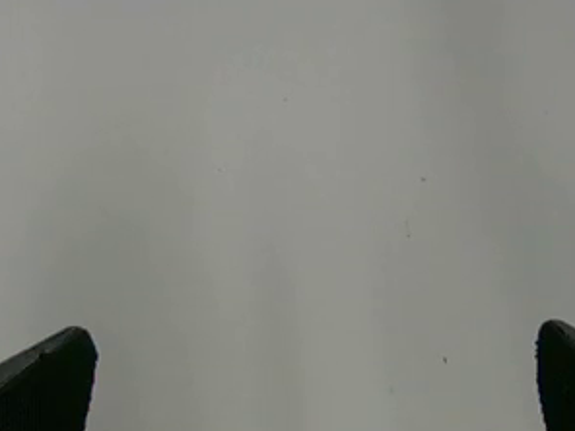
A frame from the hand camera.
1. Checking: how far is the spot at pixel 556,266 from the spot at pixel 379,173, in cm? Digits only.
16.3
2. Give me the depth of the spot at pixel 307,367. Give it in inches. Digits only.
19.0
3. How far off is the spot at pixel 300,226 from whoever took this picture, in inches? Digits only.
20.4
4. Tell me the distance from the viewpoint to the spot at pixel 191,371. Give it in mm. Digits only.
455
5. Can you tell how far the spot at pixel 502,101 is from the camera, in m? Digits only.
0.634
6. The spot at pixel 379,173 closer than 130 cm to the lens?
Yes
